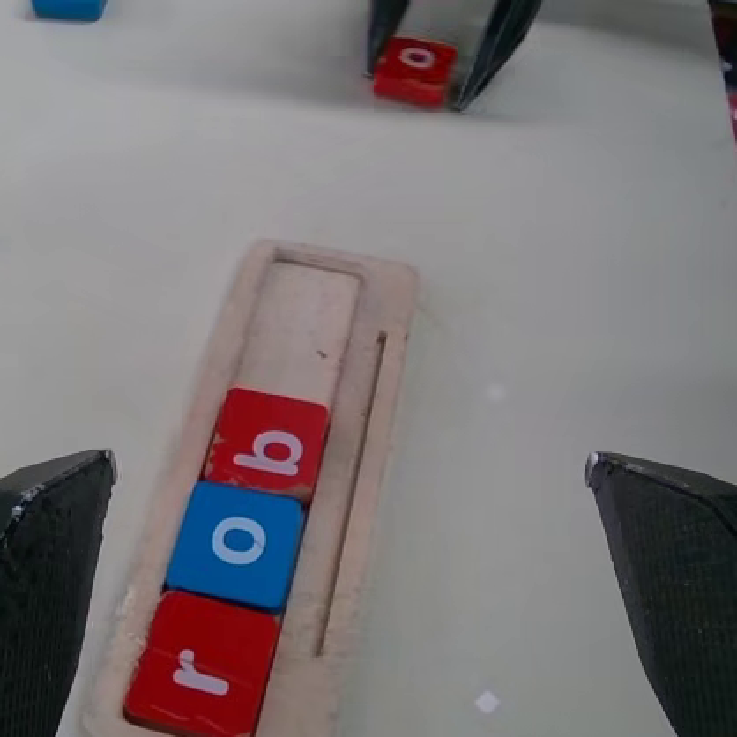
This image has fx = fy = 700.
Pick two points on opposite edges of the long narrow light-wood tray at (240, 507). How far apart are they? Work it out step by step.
Actual span ≈ 6.0 cm
Edges: (158, 487), (369, 539)
Span in the image = sqrt((369 - 158)^2 + (539 - 487)^2) = 217 px
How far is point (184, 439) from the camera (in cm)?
20.1
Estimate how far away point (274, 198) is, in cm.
25.6
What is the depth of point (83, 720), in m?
0.165
